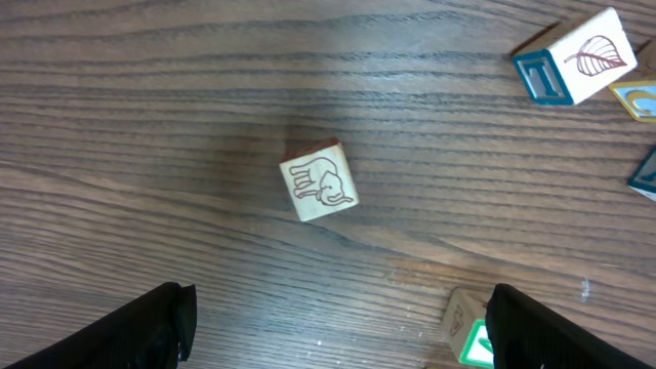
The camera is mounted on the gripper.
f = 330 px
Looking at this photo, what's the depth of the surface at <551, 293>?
~0.207 meters.
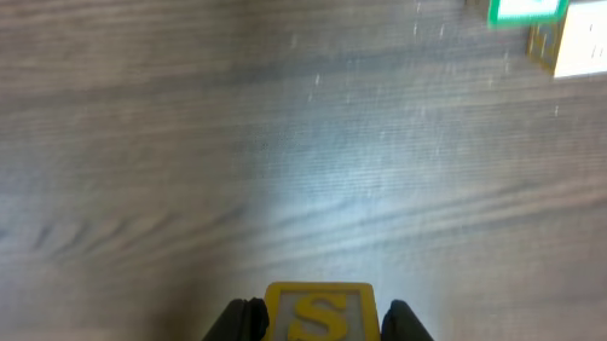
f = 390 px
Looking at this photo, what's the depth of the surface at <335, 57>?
~0.200 meters.
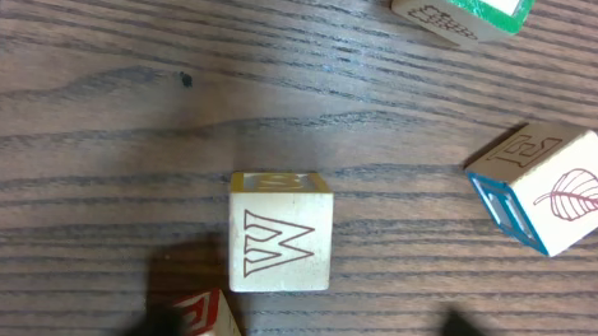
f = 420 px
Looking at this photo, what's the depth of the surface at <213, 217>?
~0.147 meters.
